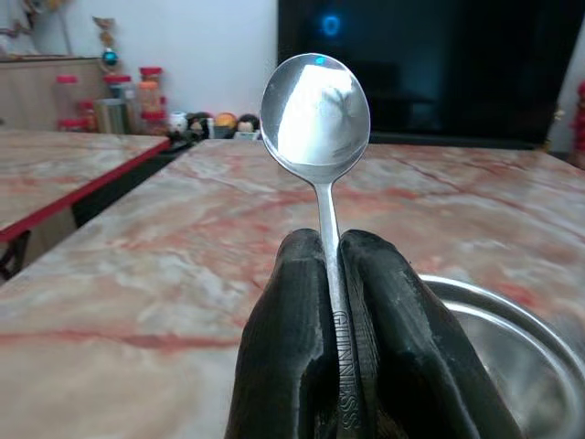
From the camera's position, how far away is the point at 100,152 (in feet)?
2.66

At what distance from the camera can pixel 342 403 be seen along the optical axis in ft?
0.22

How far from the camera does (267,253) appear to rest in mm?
403

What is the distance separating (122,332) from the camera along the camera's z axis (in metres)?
0.29

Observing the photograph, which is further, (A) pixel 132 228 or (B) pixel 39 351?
(A) pixel 132 228

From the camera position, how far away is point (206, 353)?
10.73 inches

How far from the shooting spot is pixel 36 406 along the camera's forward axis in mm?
232

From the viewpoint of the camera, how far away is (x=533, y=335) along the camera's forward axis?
23.9 cm

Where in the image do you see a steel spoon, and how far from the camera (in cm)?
[315,109], 12.9 cm

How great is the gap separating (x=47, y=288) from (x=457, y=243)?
16.80 inches

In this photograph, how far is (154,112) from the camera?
138.8 cm

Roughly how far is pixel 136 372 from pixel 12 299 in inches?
6.41

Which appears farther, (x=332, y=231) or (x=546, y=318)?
(x=546, y=318)

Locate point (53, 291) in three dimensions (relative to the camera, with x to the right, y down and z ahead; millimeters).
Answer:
(-221, 70, 340)

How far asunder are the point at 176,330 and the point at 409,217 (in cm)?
32.7

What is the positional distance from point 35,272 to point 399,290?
0.41 meters

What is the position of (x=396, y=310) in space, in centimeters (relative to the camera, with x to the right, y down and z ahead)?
(1.8, 1.6, 6.3)
